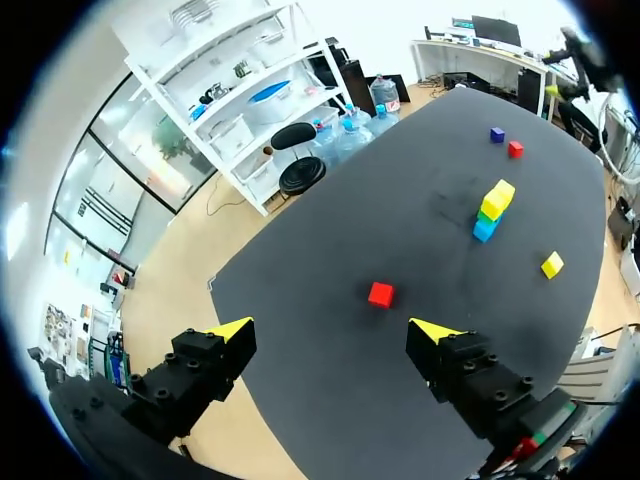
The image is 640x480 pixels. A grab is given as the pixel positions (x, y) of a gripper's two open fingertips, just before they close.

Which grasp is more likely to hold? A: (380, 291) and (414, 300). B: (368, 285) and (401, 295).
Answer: B

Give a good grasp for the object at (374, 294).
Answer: [[367, 294], [398, 301]]

